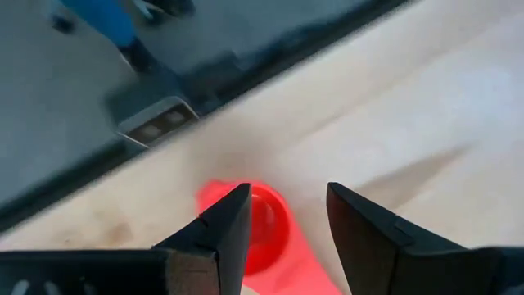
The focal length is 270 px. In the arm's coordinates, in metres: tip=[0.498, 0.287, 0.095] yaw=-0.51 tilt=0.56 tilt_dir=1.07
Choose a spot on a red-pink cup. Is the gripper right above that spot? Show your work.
Red-pink cup: at (264, 220)
Going straight down, the gripper lands at: (283, 197)
Gap right in the image ≈ -0.013 m
Gap up in the image ≈ -0.015 m
Image right, in the arm's axes = (cos(yaw), sin(yaw)) = (cos(-0.51), sin(-0.51)) = (0.873, -0.488)
Image up, in the arm's axes = (-sin(yaw), cos(yaw)) = (0.488, 0.873)
Move = gap right × image right + gap up × image up = -0.013 × (0.873, -0.488) + (-0.015) × (0.488, 0.873) = (-0.019, -0.007) m
Target = tip + move = (0.498, 0.287) + (-0.019, -0.007) = (0.479, 0.280) m
Length of the move = √((-0.019)² + (-0.007)²) = 0.02025 m
Lined up (within 0.02 m)? 0.02025 ≥ 0.02, so no
